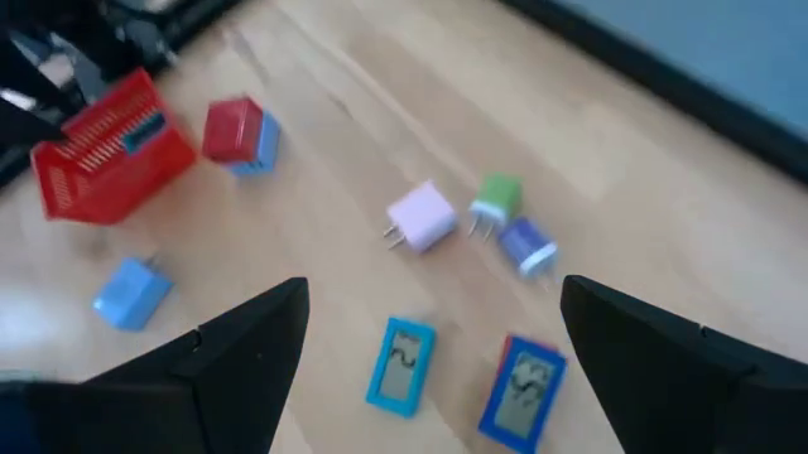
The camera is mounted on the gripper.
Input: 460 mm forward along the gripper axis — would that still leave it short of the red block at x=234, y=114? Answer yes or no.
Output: no
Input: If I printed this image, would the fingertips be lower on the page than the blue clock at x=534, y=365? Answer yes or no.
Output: no
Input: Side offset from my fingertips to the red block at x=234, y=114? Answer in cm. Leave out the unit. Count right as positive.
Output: -16.8
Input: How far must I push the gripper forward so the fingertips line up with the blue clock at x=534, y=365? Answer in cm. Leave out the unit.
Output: 11.3
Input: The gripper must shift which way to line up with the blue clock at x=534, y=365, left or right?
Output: right
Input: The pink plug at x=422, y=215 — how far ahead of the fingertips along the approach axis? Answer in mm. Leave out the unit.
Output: 208
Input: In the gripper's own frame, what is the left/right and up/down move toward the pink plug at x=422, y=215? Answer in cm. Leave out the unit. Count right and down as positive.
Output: [0.5, 5.0]
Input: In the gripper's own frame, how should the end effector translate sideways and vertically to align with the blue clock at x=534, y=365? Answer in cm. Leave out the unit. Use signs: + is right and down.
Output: [7.2, 11.6]
